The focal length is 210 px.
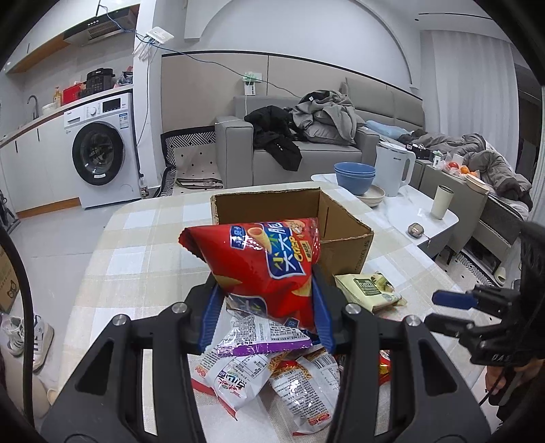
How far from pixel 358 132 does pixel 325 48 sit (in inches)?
48.66

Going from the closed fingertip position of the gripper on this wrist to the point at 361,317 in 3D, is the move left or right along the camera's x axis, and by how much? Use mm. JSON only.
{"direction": "right", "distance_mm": 41}

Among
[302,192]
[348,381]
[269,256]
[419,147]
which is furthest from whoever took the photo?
[419,147]

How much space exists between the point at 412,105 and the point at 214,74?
2970mm

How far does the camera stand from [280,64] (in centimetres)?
194.8

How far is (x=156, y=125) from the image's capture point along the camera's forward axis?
178.6cm

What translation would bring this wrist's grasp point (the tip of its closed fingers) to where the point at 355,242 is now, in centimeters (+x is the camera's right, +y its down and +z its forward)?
(13.6, 0.2, 17.1)

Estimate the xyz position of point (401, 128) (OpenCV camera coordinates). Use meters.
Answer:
(2.009, -1.341, 2.458)

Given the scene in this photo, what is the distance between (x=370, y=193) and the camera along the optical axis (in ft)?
3.16

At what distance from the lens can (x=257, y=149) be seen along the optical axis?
5.868 feet

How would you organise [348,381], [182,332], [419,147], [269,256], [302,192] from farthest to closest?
[419,147] → [302,192] → [269,256] → [182,332] → [348,381]

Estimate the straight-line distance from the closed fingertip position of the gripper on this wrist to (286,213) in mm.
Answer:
355

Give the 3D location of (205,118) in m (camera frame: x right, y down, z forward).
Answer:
(-0.692, -1.129, 2.127)

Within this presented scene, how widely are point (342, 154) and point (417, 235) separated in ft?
4.40

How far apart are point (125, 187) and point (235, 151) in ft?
3.93

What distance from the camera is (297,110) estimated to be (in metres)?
2.00

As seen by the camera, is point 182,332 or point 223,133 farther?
point 223,133

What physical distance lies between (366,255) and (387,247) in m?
0.23

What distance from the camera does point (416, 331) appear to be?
6.3 centimetres

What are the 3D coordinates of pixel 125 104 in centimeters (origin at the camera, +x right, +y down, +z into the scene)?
(-122.3, -98.9, 132.5)

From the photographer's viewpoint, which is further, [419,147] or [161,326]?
[419,147]

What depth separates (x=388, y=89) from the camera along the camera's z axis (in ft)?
7.48

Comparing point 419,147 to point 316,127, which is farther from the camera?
point 316,127

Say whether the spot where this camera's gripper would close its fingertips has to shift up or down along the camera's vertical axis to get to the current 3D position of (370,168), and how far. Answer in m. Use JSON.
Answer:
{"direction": "up", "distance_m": 0.283}

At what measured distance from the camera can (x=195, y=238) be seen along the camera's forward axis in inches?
3.99

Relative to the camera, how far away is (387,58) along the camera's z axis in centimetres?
206.0

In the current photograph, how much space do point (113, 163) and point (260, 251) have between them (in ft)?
6.80
